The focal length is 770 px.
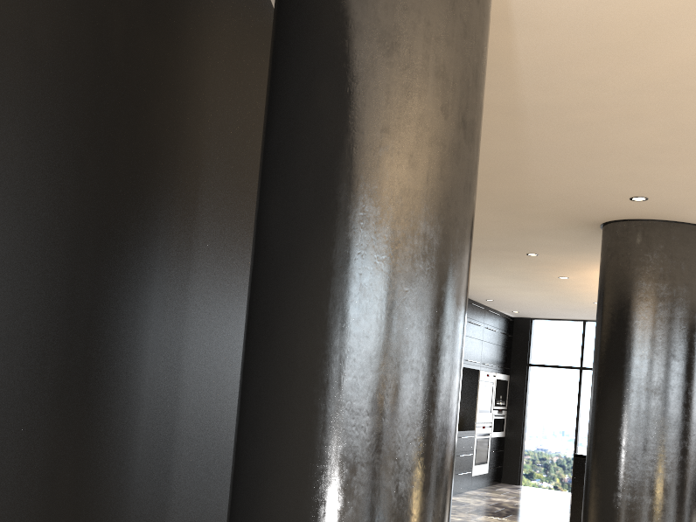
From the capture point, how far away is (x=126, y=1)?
4.85ft

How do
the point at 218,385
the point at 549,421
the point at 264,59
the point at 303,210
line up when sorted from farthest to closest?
the point at 549,421
the point at 264,59
the point at 218,385
the point at 303,210

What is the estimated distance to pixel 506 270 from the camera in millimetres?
7538

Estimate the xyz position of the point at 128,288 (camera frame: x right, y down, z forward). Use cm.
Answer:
(-44, 6, 154)

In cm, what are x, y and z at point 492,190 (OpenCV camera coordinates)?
(87, -42, 471)

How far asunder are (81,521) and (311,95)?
3.39 feet

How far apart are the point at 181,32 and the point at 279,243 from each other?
51 cm

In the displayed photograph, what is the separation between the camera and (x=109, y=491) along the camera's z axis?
1.48 metres

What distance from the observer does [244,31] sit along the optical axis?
2.33 meters

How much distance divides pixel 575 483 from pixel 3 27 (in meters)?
6.39

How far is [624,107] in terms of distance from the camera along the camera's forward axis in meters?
3.27

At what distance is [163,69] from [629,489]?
4236 mm

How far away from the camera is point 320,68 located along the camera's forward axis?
1.80 meters

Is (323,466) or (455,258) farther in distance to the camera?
(455,258)

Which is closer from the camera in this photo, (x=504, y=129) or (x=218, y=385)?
(x=218, y=385)

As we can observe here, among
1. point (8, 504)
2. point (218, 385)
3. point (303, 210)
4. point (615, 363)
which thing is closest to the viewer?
point (8, 504)

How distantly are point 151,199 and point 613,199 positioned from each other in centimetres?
364

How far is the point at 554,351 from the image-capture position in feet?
37.4

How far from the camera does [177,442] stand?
1.89 meters

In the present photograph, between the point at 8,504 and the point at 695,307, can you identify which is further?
the point at 695,307

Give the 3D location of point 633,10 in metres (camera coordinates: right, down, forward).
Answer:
(0.89, -0.77, 2.51)

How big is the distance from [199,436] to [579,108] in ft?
7.12

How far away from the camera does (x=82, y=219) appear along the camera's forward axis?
1328 millimetres
